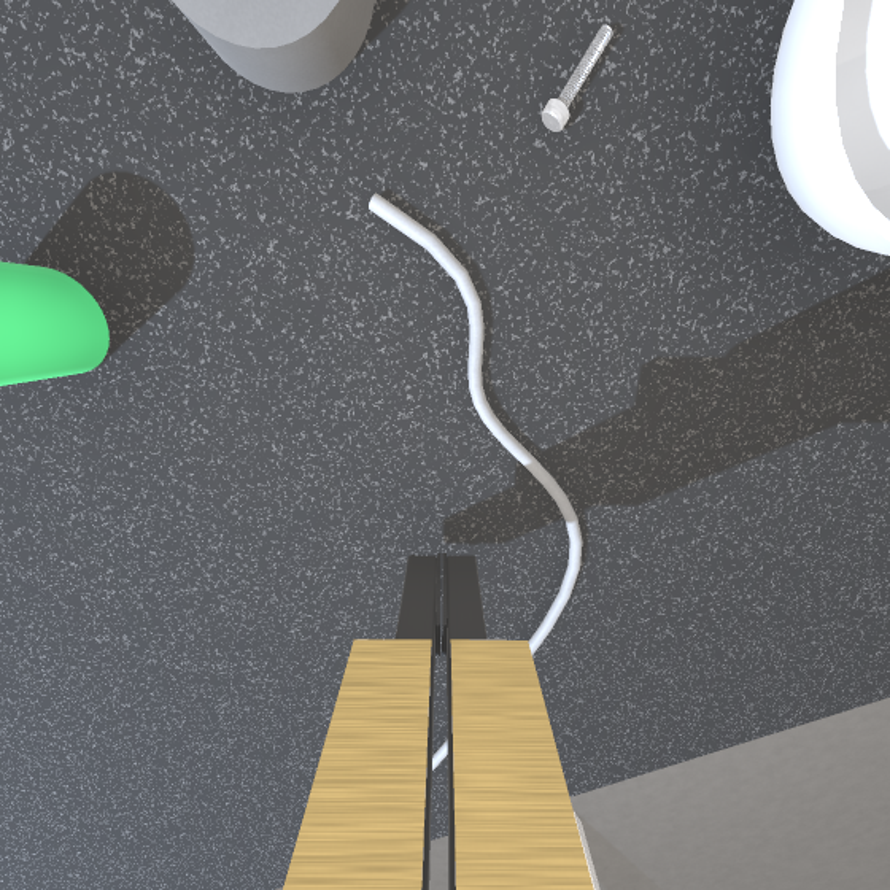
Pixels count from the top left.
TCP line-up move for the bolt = right 4 cm, up 16 cm
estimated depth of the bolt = 10 cm
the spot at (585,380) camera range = 14 cm
